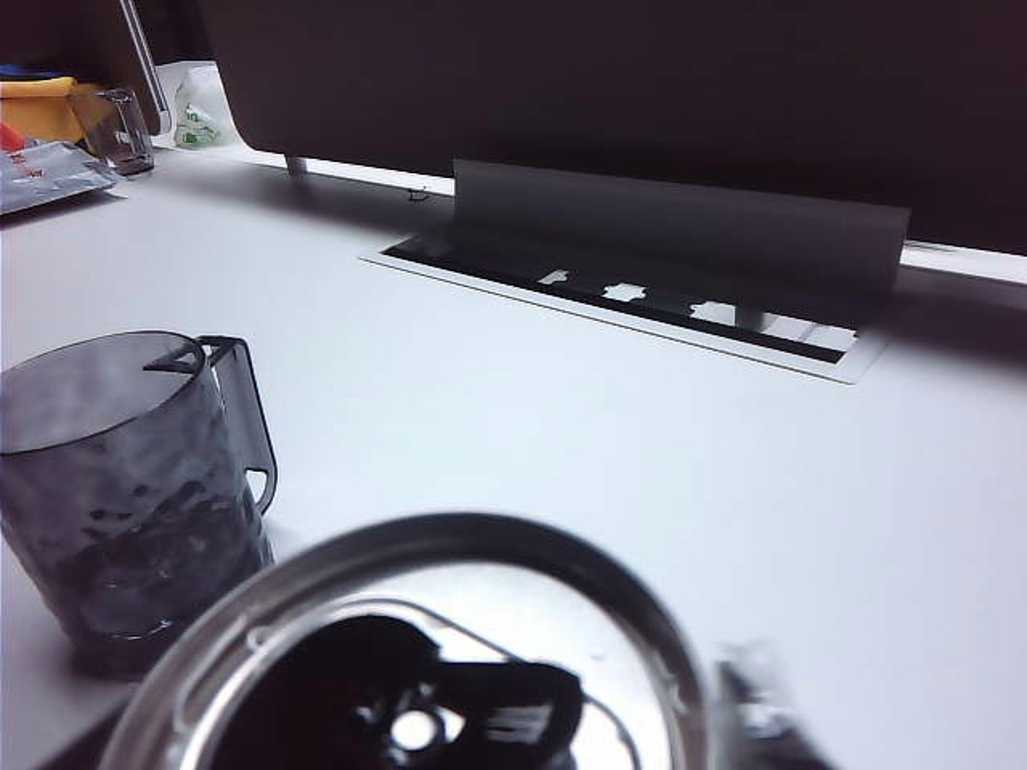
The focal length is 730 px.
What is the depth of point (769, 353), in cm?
39.6
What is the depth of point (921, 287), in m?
0.447
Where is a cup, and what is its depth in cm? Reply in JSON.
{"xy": [133, 433], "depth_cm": 21.2}
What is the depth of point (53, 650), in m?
0.266
